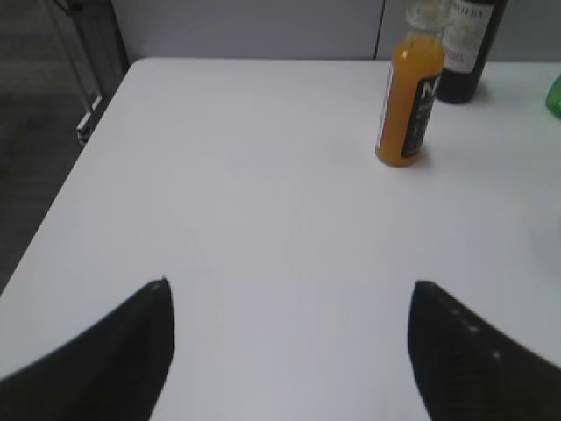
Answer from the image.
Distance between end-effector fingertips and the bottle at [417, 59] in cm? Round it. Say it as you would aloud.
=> Thirty-four centimetres
